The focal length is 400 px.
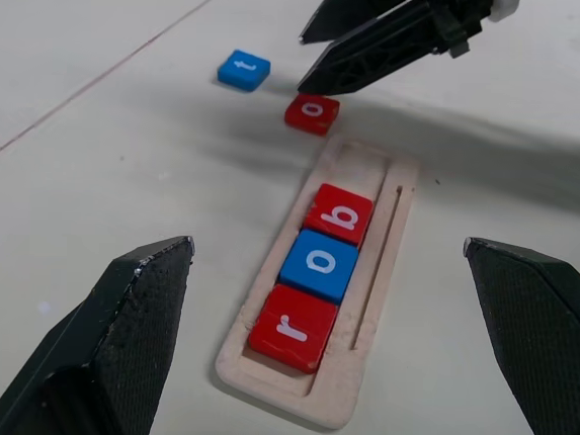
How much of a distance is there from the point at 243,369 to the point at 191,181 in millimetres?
108

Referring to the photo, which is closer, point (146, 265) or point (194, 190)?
point (146, 265)

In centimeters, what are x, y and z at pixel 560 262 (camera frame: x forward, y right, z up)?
(7.4, 5.1, -0.9)

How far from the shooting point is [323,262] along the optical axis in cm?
18.9

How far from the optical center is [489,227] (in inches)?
8.63

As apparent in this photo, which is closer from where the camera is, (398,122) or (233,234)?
(233,234)

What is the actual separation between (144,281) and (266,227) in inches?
5.32

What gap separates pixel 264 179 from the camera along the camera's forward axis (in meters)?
0.23

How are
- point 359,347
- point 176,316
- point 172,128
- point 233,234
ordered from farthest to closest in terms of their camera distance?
1. point 172,128
2. point 233,234
3. point 359,347
4. point 176,316

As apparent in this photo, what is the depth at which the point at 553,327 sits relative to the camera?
68 mm

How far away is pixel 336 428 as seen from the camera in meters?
0.15

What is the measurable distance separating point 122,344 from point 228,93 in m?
0.23

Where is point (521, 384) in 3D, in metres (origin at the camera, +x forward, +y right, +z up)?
(0.078, 0.046, -0.033)

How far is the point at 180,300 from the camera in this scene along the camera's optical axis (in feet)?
0.31

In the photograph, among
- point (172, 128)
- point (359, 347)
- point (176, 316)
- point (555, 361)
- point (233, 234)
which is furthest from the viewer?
point (172, 128)

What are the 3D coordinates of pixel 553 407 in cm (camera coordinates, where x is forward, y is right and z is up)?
(6.9, 4.6, -3.4)

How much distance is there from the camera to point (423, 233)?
21.4cm

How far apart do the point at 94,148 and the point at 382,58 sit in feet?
0.56

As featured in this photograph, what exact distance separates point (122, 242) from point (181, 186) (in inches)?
1.74

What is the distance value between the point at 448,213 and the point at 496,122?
101 mm

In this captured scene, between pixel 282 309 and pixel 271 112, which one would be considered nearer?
pixel 282 309

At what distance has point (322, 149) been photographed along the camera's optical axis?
0.809 feet

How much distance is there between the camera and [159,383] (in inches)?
3.12
